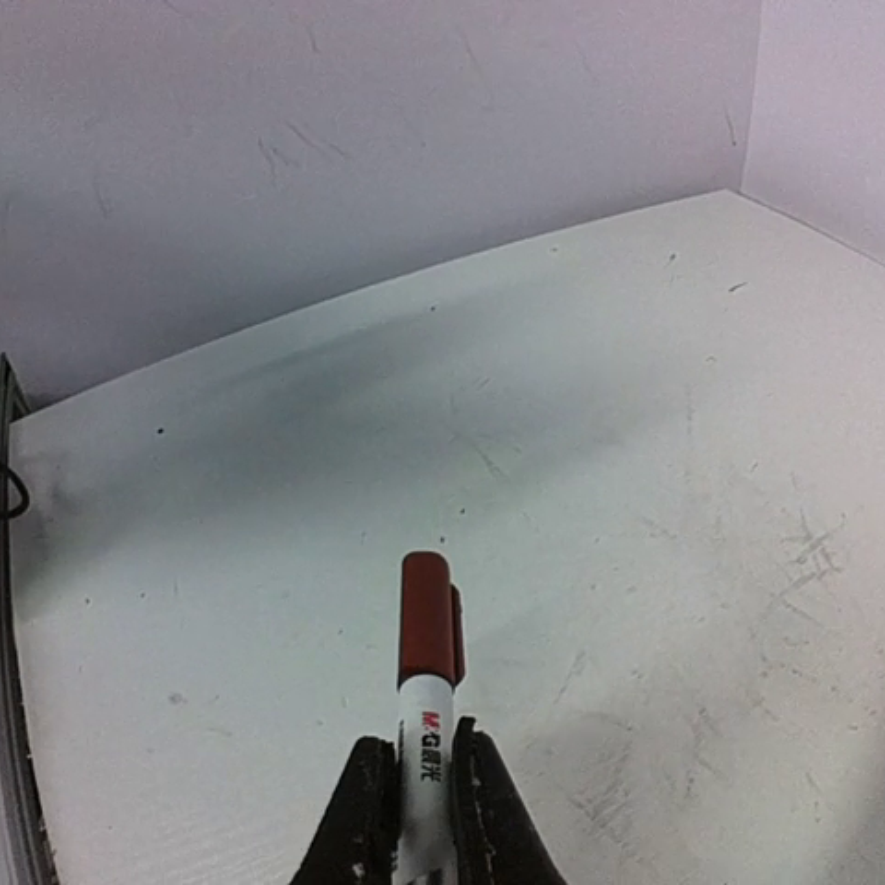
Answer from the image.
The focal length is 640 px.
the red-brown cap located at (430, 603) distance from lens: 13.3 centimeters.
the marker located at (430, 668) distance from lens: 11.5 centimeters.
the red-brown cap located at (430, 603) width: 1.3 centimeters.
